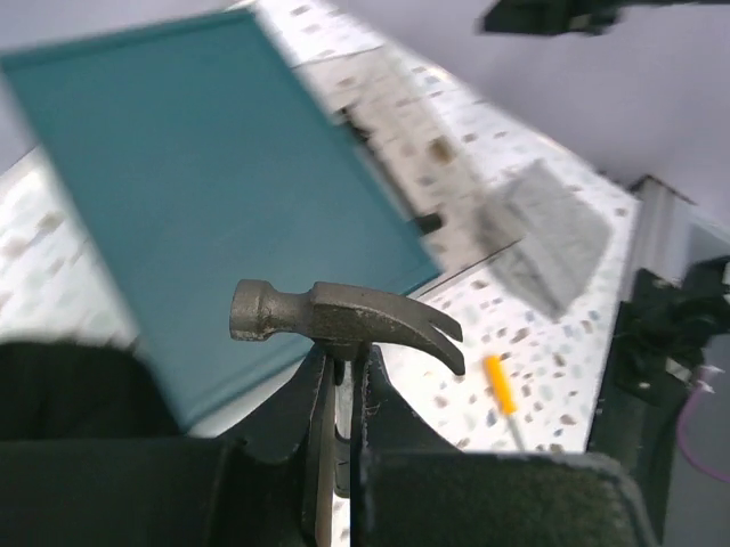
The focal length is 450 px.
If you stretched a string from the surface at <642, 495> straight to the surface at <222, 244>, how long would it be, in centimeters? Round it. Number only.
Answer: 55
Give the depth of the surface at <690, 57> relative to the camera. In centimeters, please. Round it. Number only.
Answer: 60
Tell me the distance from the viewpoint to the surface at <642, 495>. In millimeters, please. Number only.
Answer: 521
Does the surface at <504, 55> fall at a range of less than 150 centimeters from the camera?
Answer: yes
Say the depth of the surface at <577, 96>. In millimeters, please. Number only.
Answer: 704
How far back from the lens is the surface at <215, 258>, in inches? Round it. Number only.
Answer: 13
